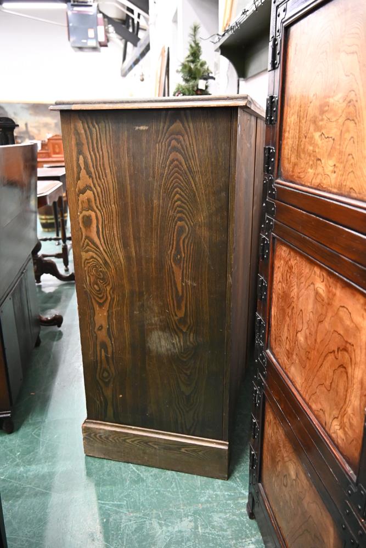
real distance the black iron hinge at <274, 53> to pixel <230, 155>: 0.34m
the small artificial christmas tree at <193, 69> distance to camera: 3.07m
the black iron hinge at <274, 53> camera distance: 1.51m
